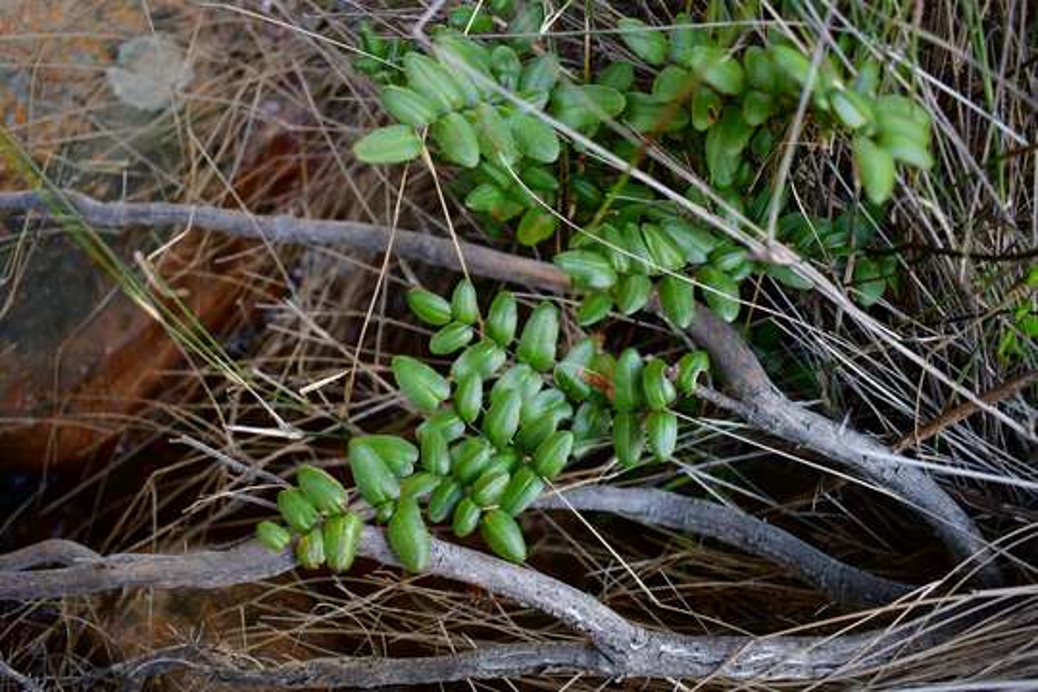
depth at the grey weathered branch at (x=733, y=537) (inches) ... 19
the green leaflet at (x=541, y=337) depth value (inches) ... 17
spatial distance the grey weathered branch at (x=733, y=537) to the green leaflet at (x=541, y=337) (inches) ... 4
